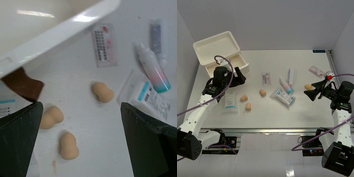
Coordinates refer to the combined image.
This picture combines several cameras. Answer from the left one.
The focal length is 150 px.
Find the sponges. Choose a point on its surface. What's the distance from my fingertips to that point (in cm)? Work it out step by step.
Where the fingertips would meet: pixel (81, 105), depth ~ 14.9 cm
Sponges: pixel (69, 146), depth ~ 31.3 cm
Forward = object depth - fingertip depth = 31.3 - 14.9 = 16.4 cm
Right of the fingertips ~ -3.1 cm
Down from the fingertips ~ 10.5 cm
Straight-line distance = sqrt(forward**2 + right**2 + down**2) = sqrt(16.4**2 + (-3.1)**2 + 10.5**2) = 19.7 cm
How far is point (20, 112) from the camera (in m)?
0.110
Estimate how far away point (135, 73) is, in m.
0.440
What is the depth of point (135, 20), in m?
0.458
